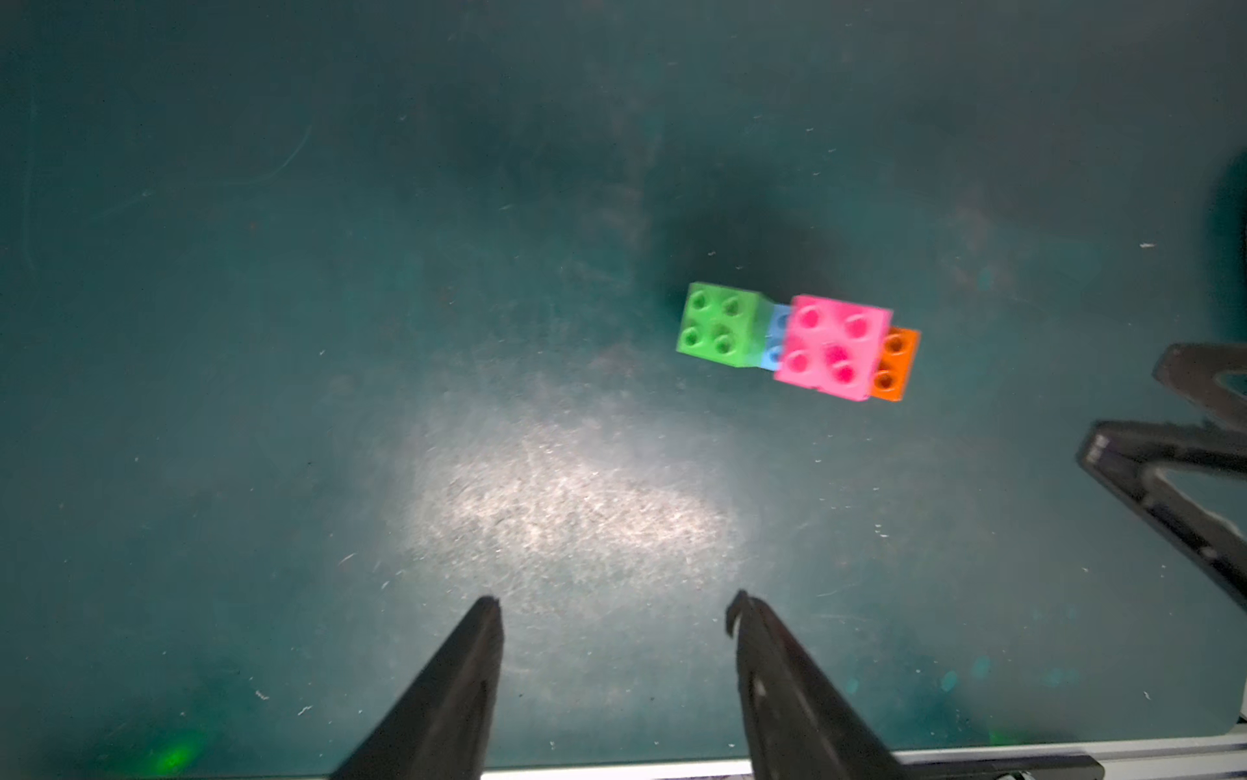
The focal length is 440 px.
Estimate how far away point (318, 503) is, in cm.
23.4
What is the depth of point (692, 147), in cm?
23.7
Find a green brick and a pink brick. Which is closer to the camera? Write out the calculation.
Green brick: at (725, 323), depth ≈ 19.3 cm
Pink brick: at (833, 342), depth ≈ 17.1 cm
Compare the depths: 17.1 < 19.3
Closer to the camera: pink brick
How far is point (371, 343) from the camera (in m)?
0.226
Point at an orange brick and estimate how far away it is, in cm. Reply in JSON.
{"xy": [903, 339], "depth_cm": 19.7}
